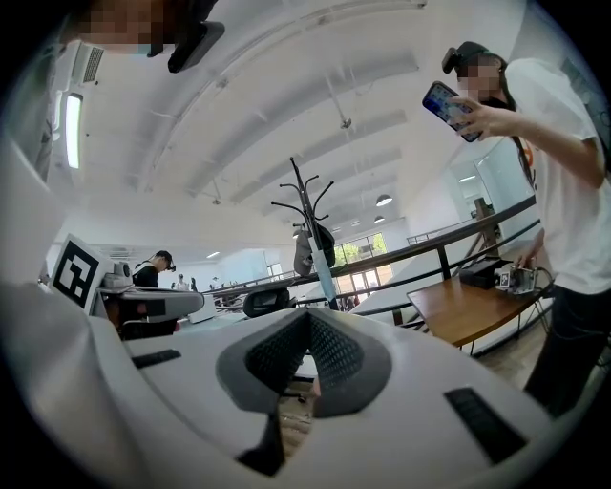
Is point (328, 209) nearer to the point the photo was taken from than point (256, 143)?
no
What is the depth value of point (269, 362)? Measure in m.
0.07 m
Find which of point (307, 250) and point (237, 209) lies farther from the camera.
point (237, 209)
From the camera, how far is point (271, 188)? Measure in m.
4.32 m
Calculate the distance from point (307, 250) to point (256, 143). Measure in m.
3.00 m
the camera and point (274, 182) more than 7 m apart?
no
